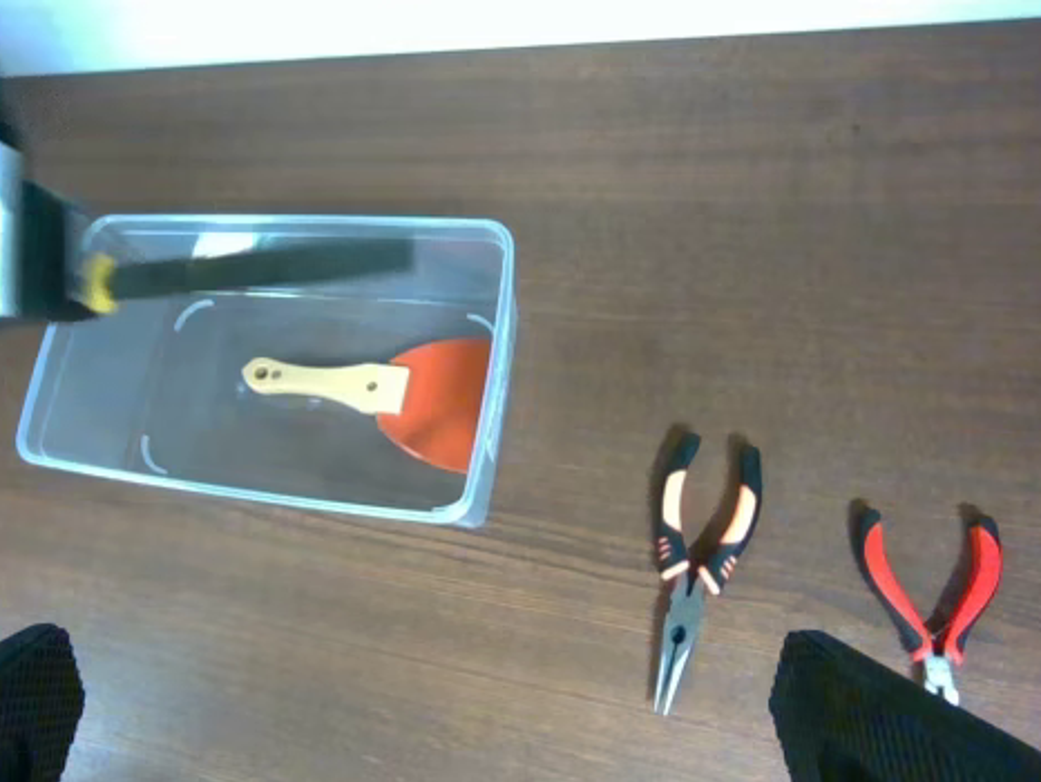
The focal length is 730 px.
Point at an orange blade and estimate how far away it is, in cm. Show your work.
Position in the image: (434, 425)
Opposite edges: (421, 459), (441, 342)
Size in the image = √((441 - 421)² + (459 - 342)²) = 119 px
Physical size ≈ 8.5 cm
Distance from the camera = focal length × physical size / size in the image = 730 × 8.5 / 119 = 52.1 cm
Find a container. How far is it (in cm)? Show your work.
Position in the image: (146, 414)
Opposite edges: (252, 498), (284, 218)
Size in the image = √((284 - 252)² + (498 - 218)²) = 282 px
Physical size ≈ 20.3 cm
Distance from the camera = focal length × physical size / size in the image = 730 × 20.3 / 282 = 52.5 cm
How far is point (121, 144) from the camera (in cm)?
69.2
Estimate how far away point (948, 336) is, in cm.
44.6
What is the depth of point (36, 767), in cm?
8.6
